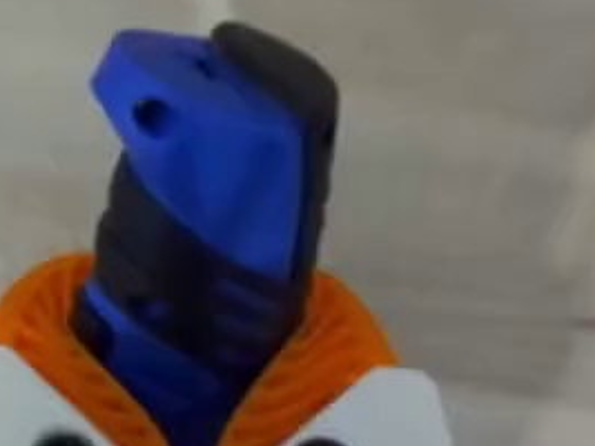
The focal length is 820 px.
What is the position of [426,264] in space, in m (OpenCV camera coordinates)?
(0.043, 0.014, 0.290)

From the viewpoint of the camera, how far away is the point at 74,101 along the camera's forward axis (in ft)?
0.837

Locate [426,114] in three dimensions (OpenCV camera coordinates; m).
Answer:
(0.040, -0.034, 0.268)

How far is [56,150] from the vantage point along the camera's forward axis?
0.261 metres

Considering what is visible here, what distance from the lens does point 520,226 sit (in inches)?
11.32

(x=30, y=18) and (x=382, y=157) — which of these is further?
(x=382, y=157)

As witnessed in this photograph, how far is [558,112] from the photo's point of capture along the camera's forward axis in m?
0.272

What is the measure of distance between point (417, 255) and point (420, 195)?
22 mm

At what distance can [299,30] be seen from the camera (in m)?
0.253

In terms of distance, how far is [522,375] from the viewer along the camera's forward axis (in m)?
0.311

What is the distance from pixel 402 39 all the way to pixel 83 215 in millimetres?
117

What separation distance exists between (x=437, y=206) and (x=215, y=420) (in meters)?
0.148

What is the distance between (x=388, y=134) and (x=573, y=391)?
0.404ft

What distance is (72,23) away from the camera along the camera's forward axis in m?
0.244

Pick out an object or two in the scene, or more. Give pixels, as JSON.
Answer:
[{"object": "screwdriver", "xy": [210, 186]}]

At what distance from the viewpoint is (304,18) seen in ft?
0.825
